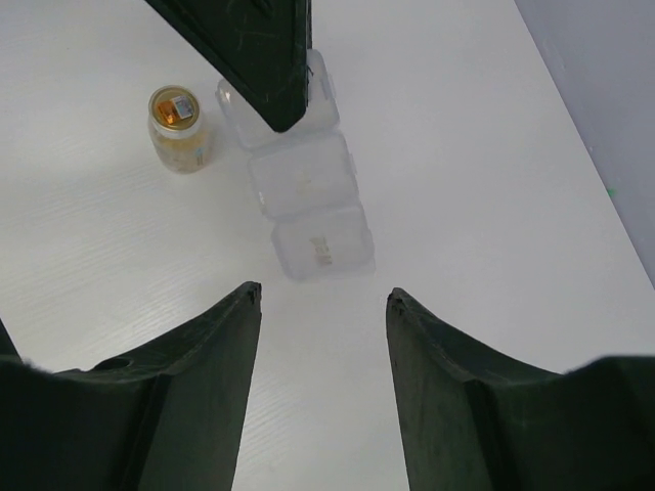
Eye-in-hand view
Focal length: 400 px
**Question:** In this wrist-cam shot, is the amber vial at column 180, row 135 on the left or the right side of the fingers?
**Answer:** The answer is left.

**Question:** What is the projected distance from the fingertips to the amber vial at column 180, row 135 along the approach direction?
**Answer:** I'd say 188 mm.

